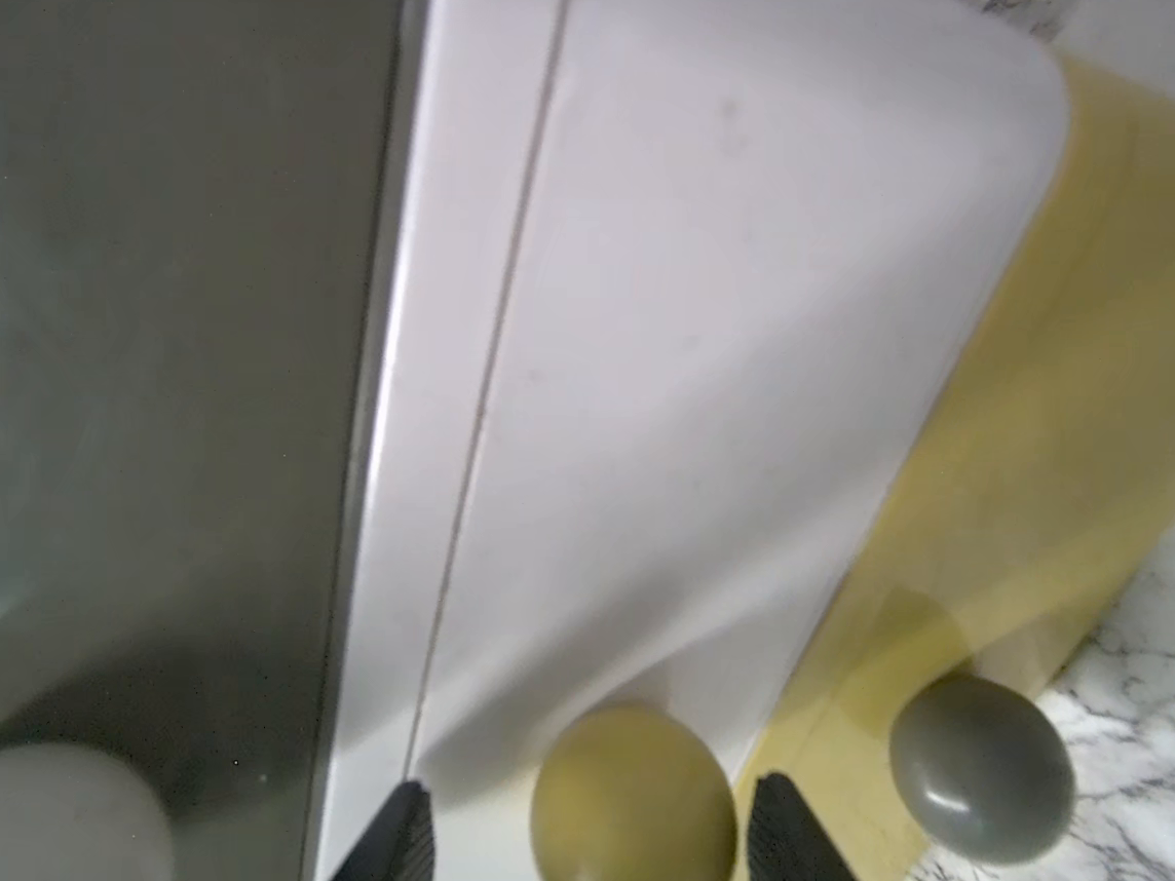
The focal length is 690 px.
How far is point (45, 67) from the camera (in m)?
0.048
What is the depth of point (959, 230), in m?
0.075
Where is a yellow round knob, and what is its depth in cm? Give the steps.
Pixel: (631, 798)
Edges: (535, 862), (731, 796)
Size in the image = √((731 - 535)² + (862 - 796)²) = 207 px
True size ≈ 2.6 cm
Distance from the camera = focal length · true size / size in the image = 690 · 2.6 / 207 = 8.7 cm
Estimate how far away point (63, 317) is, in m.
0.055
